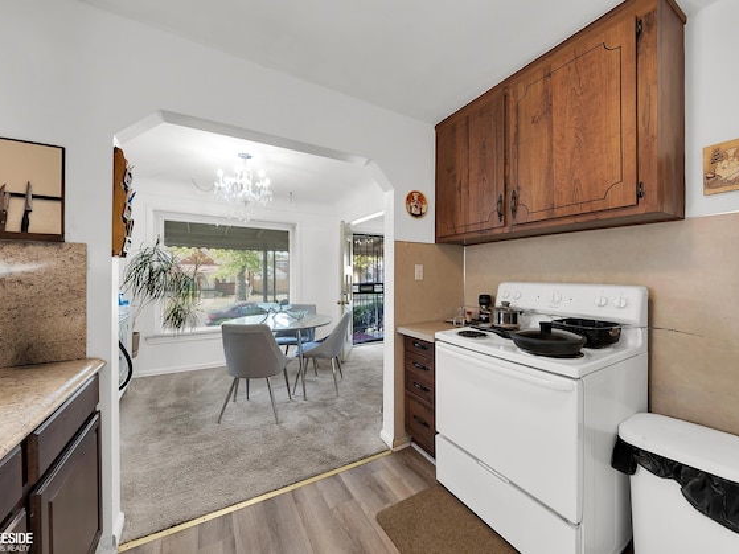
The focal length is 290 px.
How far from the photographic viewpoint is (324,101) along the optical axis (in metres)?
1.90

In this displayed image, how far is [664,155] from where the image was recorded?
124cm

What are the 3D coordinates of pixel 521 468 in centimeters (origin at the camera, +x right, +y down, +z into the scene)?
(67, 84, 129)

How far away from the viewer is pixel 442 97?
6.58 feet

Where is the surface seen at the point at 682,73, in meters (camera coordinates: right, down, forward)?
(1.45, -0.94, 1.35)

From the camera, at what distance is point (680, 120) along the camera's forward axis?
133 centimetres

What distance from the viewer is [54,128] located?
1270mm

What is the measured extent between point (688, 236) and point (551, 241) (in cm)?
62

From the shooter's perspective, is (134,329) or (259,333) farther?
(134,329)

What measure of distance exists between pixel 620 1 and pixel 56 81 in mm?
2473

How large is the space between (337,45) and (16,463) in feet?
6.62

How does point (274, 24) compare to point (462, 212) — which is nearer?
point (274, 24)

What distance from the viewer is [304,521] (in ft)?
4.96

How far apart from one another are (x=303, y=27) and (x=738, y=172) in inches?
80.3

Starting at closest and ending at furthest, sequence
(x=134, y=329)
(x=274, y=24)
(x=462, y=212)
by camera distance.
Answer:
(x=274, y=24) → (x=462, y=212) → (x=134, y=329)

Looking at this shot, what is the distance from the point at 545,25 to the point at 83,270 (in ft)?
8.03

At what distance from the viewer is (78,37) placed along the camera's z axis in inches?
51.9

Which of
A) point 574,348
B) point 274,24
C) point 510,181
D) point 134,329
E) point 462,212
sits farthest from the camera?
point 134,329

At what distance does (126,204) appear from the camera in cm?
148

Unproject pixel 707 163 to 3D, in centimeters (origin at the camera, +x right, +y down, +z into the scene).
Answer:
(150, -50, 129)

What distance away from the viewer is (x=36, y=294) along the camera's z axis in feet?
4.09

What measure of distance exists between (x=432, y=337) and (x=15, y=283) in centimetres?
198

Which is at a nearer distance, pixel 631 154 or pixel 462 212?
pixel 631 154
